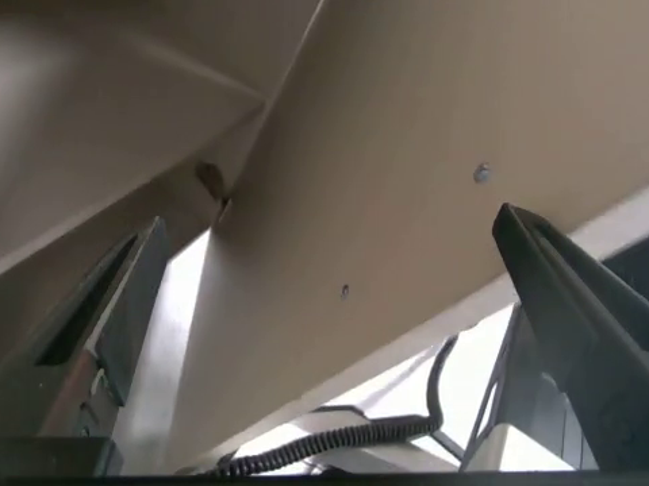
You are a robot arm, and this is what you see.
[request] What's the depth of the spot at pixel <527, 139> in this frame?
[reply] ~16.1 centimetres
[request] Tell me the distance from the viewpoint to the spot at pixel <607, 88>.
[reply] ~13.9 centimetres
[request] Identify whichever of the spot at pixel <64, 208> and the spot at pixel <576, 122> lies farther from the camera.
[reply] The spot at pixel <64, 208>
